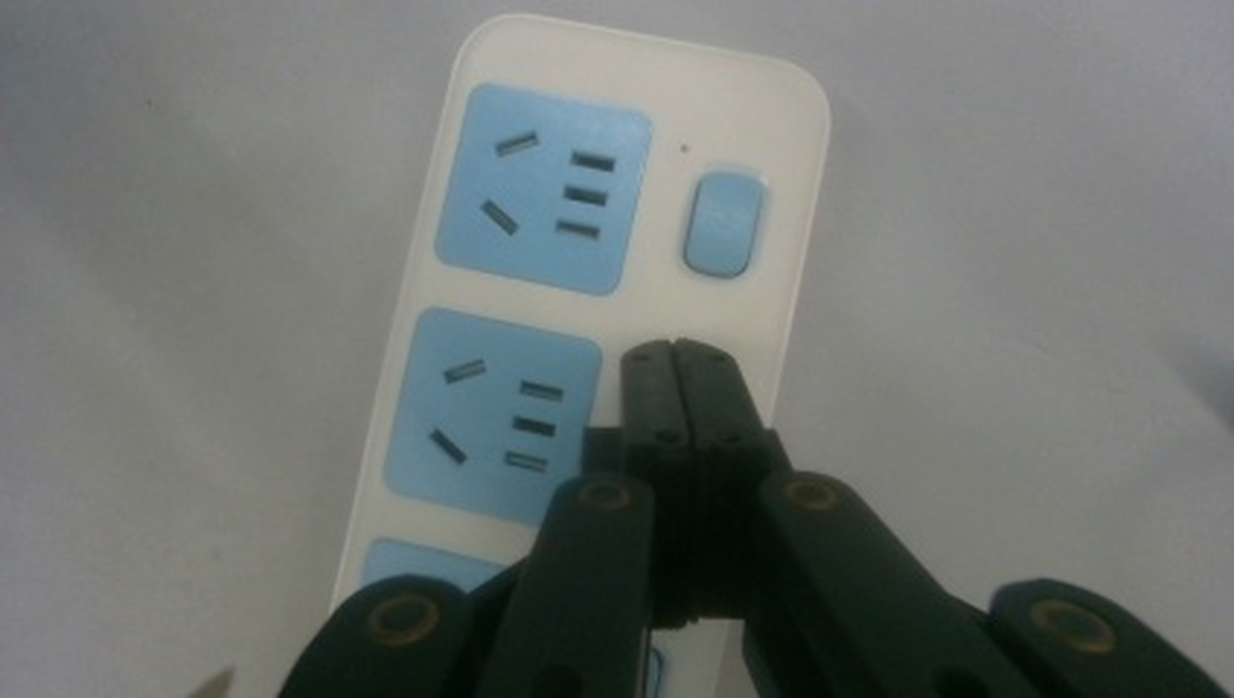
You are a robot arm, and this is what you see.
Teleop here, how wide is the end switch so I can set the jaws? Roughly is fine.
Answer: 1 cm.
